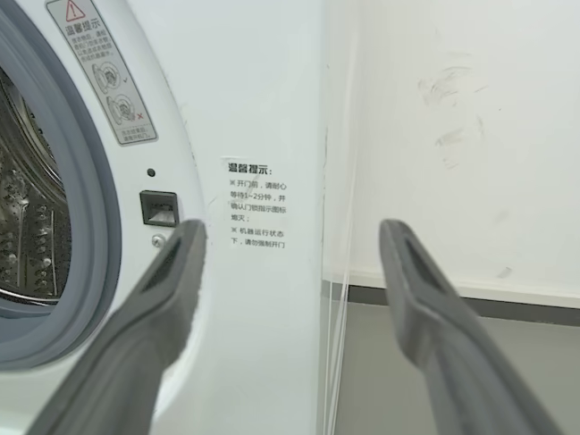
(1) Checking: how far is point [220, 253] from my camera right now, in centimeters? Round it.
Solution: 24 centimeters.
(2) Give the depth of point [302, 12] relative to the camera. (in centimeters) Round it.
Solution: 18 centimeters.
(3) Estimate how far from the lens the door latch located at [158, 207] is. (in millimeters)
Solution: 262 millimeters.
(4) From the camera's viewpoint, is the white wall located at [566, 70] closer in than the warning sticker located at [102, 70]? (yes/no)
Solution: No.
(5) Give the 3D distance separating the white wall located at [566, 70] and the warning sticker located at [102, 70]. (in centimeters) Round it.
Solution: 73 centimeters.
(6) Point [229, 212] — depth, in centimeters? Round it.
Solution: 23 centimeters.
